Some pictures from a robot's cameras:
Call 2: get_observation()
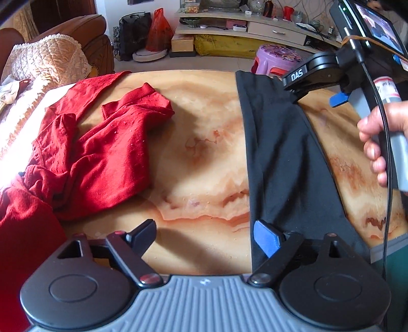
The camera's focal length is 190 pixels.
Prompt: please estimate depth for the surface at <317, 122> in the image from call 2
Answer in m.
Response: 0.245 metres

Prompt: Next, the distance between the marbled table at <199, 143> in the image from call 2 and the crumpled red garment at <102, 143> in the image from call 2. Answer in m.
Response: 0.113 metres

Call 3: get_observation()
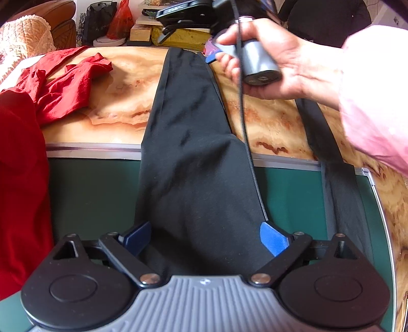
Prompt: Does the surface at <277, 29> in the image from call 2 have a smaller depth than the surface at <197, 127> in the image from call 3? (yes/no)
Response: No

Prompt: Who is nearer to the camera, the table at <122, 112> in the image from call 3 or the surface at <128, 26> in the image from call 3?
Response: The table at <122, 112> in the image from call 3

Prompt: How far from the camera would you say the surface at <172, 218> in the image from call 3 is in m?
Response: 0.166 metres

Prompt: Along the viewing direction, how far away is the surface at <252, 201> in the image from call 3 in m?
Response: 0.194 metres

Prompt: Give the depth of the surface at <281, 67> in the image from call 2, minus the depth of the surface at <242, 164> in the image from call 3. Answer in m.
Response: 0.603 metres

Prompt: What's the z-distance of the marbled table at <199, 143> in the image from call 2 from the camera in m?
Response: 0.210 metres

